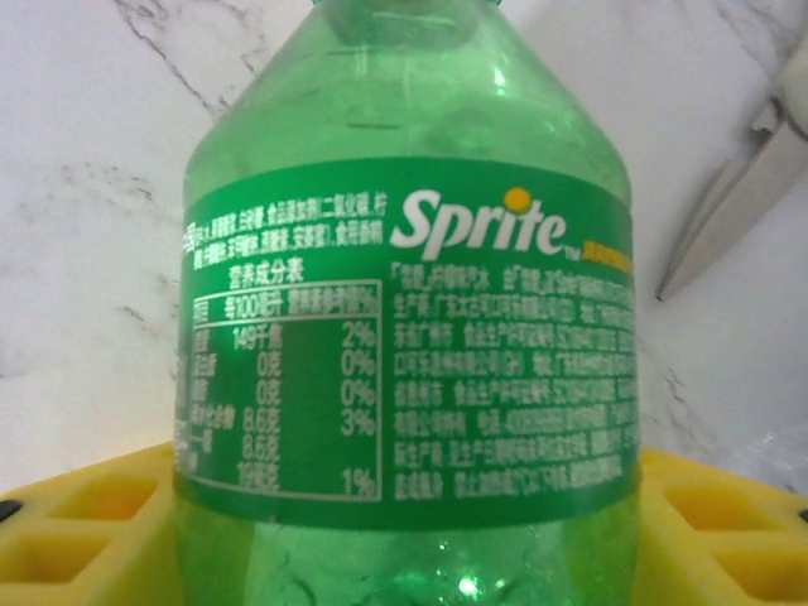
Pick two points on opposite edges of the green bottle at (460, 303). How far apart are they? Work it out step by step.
True size ≈ 6.4 cm
Edges: (182, 303), (633, 303)
Apparent size = 633 - 182 = 451 px
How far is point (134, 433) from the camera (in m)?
0.091
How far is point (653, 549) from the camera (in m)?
0.060
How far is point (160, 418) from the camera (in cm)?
9.2
